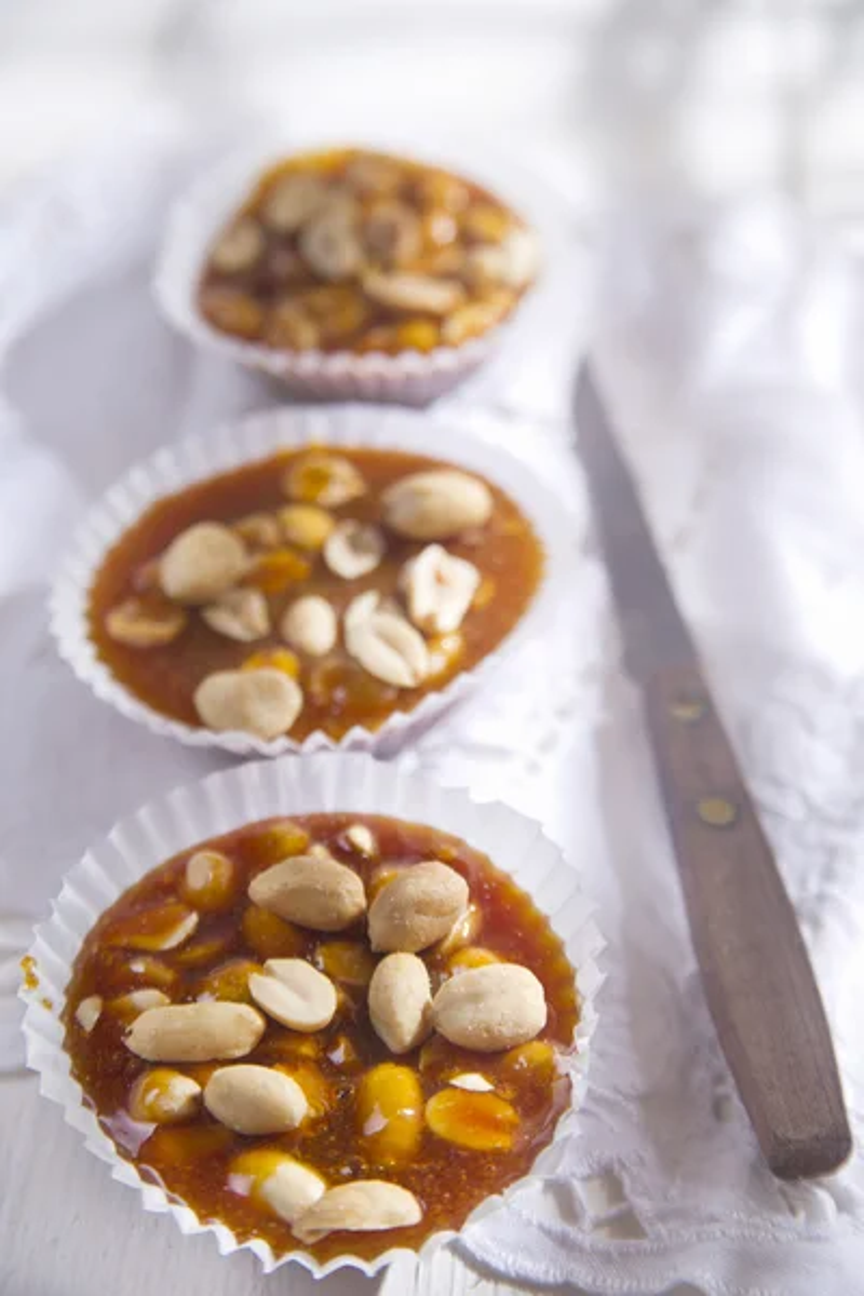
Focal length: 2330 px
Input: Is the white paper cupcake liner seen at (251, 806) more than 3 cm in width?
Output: Yes.
